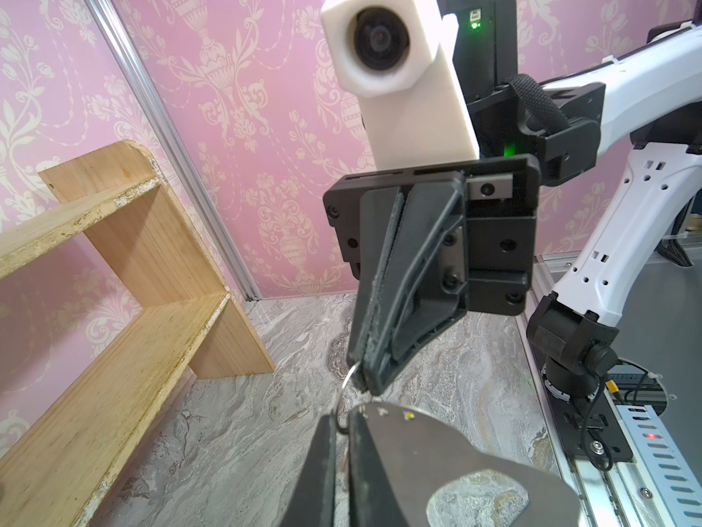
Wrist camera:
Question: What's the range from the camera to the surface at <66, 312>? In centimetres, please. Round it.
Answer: 51 cm

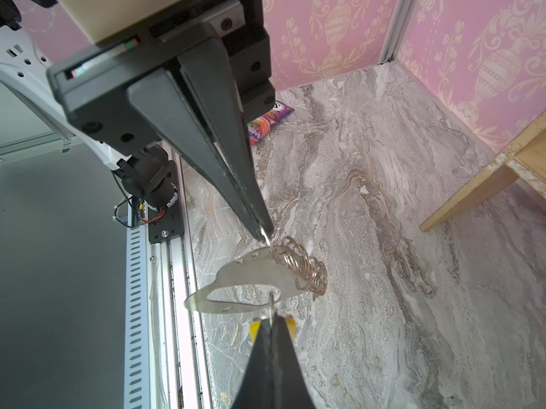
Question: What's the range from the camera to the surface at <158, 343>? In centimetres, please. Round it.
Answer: 39 cm

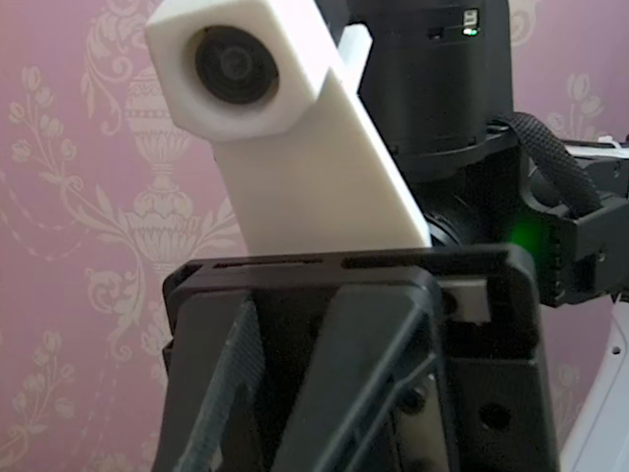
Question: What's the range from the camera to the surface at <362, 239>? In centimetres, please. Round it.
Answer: 18 cm

